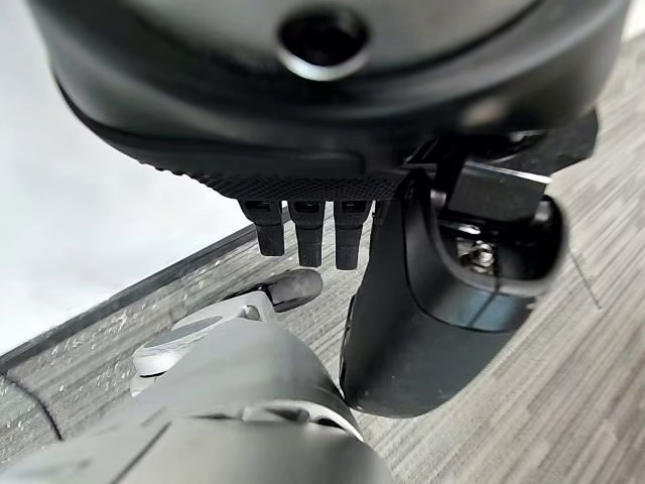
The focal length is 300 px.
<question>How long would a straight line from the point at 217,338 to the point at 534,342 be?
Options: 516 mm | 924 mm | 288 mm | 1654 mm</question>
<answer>924 mm</answer>
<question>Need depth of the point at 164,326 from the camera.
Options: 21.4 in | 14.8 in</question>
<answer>21.4 in</answer>
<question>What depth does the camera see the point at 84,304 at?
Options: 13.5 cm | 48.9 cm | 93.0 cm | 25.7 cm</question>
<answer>48.9 cm</answer>
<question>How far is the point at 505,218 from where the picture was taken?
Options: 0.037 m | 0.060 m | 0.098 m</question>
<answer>0.060 m</answer>
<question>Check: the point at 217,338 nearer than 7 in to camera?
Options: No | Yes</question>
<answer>Yes</answer>
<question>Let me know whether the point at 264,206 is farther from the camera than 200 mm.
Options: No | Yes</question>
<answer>No</answer>
